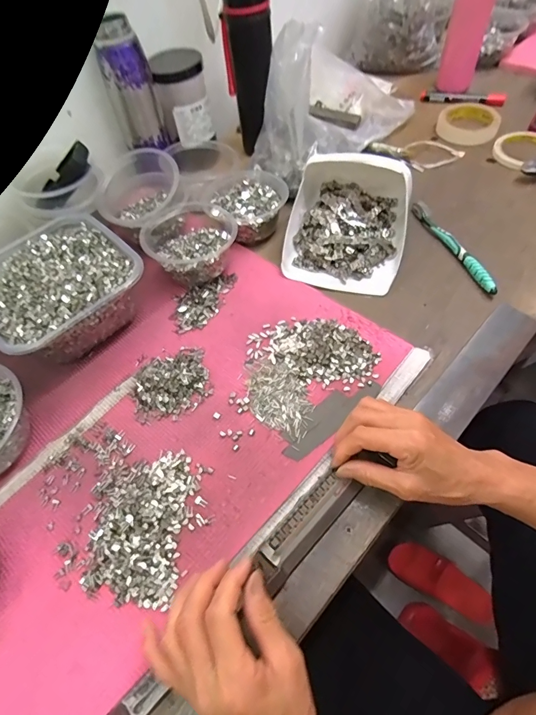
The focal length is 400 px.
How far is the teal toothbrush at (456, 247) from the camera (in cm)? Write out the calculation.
Edges: (413, 203), (496, 294)
Real span across the line of sight ~ 16.2 cm
Apparent span = sqrt((496 - 413)**2 + (294 - 203)**2) = 123 px
Distance = focal length * real span / apparent span = 400 * 16.2 / 123 = 52.7 cm
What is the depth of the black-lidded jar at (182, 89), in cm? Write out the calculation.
Edges: (174, 47), (190, 143)
Real span across the line of sight ~ 15.1 cm
Apparent span = sqrt((190 - 174)**2 + (143 - 47)**2) = 97 px
Distance = focal length * real span / apparent span = 400 * 15.1 / 97 = 62.3 cm
